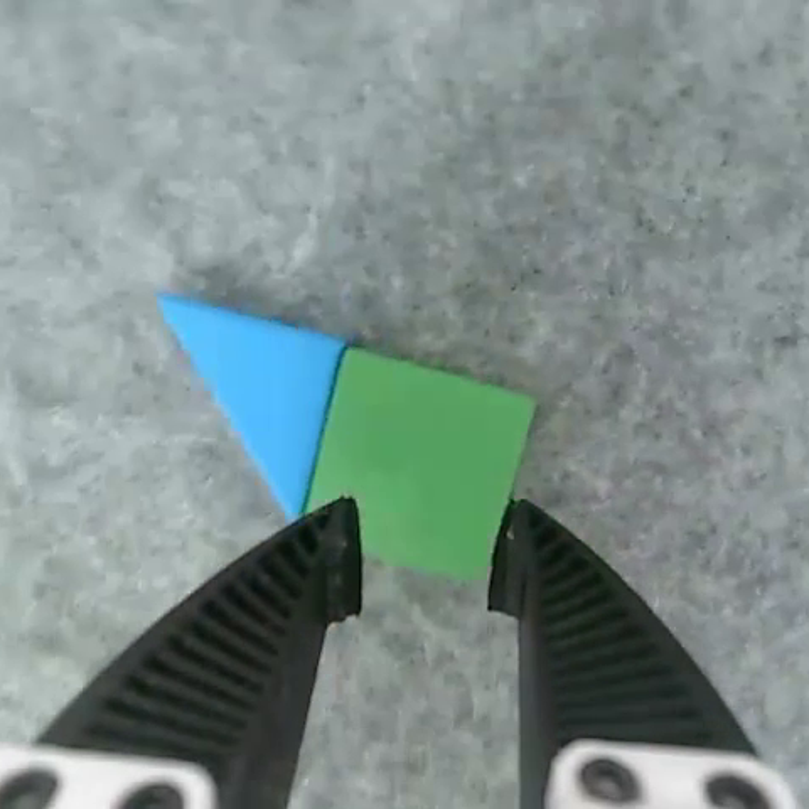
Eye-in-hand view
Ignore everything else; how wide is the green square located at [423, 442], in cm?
3.5 cm
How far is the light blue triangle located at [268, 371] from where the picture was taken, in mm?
136 mm
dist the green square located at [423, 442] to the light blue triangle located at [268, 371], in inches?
1.2 in
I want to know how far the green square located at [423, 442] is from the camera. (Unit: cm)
13.7 cm
